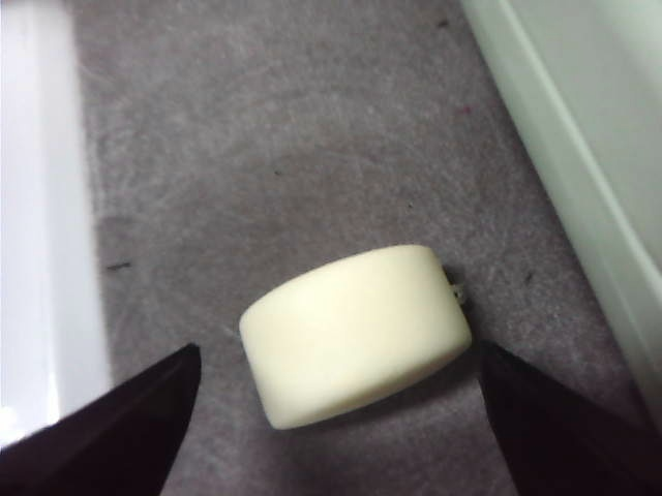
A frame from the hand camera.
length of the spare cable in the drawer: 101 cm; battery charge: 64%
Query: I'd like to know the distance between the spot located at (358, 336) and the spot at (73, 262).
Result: 4.6 in or so.
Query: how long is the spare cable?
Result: 101 cm
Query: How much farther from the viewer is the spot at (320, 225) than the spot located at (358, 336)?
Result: About 2.1 in further away.
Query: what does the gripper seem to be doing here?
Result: lining up to grab the small pale object
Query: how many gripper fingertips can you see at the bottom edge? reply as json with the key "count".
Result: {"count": 2}
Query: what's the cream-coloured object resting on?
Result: it's resting on a dark grey, scuffed surface.
